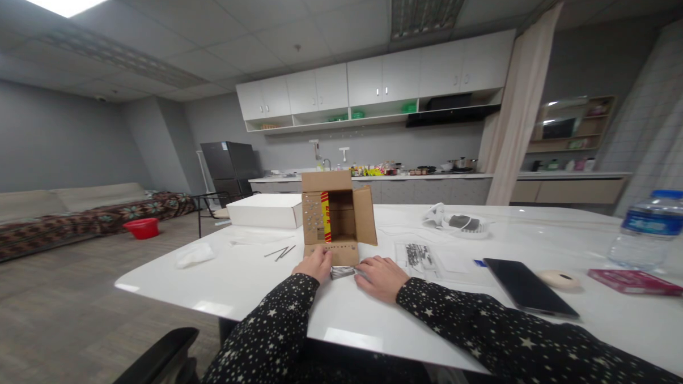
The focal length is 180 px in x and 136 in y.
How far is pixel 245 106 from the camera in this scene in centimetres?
266.6

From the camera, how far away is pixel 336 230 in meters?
0.65

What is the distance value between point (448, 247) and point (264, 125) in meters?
3.09

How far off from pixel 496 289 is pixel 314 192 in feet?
1.63

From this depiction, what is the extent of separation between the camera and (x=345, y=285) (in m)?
0.37

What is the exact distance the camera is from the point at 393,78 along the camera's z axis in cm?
205.6

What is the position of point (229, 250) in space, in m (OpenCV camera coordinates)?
(-0.362, 0.255, 0.563)

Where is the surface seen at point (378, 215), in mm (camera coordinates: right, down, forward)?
(168, 144, 810)

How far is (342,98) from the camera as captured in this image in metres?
2.29

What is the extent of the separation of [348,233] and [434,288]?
383mm

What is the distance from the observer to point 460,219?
1.994 ft

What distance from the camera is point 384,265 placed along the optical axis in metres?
0.37

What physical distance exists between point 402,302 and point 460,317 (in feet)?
0.28

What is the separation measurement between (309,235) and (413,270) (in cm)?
29.3

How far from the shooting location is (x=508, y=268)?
0.41m

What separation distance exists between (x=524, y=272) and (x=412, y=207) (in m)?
0.53

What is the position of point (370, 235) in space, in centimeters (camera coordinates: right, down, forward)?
(7.4, 14.6, 43.8)

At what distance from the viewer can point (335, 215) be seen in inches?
25.02
